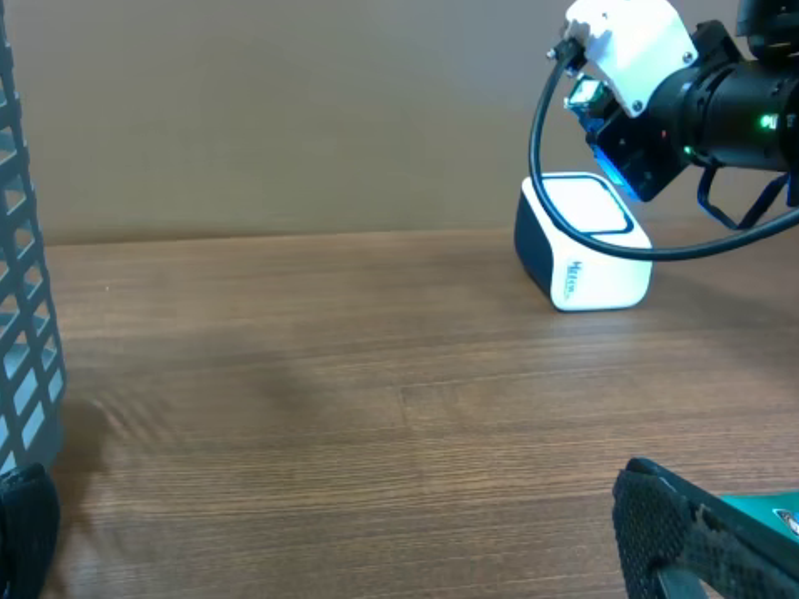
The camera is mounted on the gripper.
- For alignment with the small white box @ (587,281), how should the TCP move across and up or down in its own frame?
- 208 mm right, then 113 mm down
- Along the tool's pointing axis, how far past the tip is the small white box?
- 345 mm
